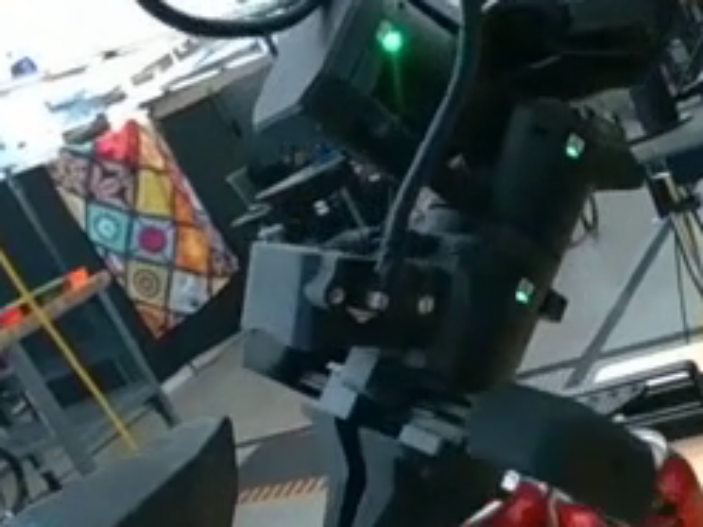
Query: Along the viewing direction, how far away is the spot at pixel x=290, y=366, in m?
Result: 0.391 metres
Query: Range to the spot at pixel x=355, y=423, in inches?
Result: 13.4 inches
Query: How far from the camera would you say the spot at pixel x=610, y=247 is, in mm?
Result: 4117 millimetres
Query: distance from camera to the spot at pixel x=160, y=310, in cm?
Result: 567.5 centimetres
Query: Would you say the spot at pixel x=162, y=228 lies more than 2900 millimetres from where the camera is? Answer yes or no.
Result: Yes
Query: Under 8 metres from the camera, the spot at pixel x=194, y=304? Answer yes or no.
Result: Yes
